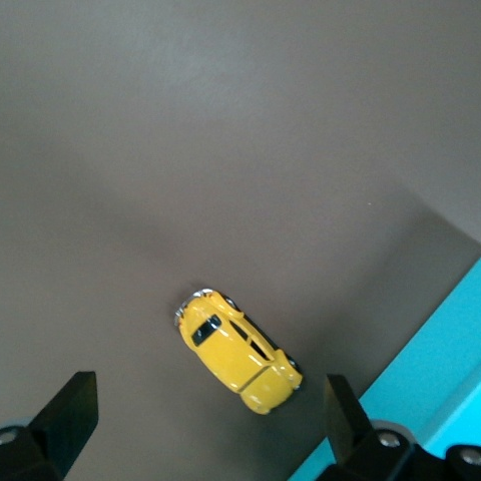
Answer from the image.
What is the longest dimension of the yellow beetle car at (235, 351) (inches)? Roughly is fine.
4 in

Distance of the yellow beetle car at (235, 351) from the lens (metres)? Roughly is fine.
0.28 m

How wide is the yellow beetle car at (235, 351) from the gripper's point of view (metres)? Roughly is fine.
0.05 m

